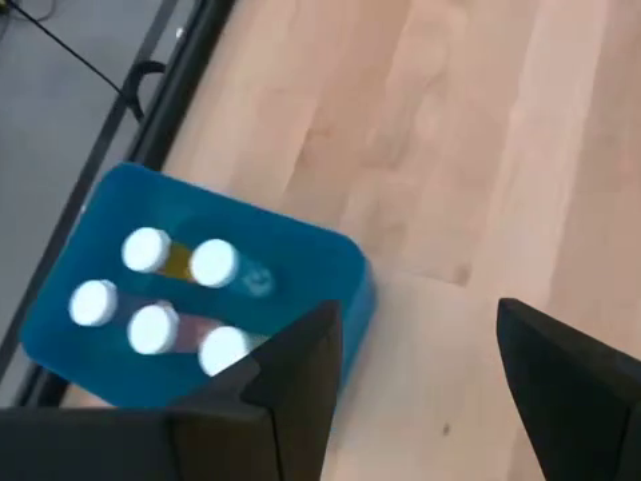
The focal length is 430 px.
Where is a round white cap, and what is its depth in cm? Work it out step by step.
Position in the image: (226, 346)
Edge pixels: (199, 361), (244, 333)
Span in the image = √((244 - 199)² + (361 - 333)²) = 53 px
Real span ≈ 2.8 cm
Distance = focal length · real span / span in the image = 430 · 2.8 / 53 = 22.7 cm
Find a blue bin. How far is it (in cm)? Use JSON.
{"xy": [315, 259], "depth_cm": 29.1}
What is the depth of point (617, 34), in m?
0.285
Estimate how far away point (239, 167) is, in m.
0.324
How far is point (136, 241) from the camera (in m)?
0.250
